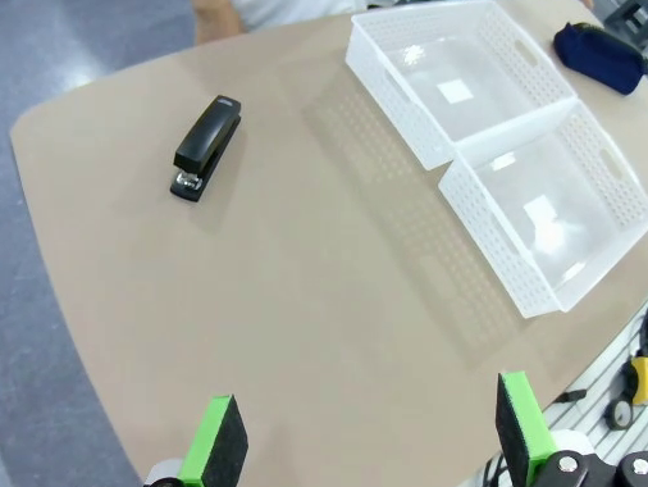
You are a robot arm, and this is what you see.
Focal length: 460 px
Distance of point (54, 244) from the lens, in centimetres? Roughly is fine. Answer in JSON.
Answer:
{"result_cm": 41}
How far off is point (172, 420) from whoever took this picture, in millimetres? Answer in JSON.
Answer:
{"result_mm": 381}
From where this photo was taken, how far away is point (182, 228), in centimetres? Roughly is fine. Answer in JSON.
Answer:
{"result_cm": 46}
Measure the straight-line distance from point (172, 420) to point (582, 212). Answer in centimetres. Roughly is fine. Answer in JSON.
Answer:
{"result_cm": 60}
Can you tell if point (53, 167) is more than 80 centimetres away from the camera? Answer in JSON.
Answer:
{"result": false}
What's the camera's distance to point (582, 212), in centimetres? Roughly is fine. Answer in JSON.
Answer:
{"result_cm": 61}
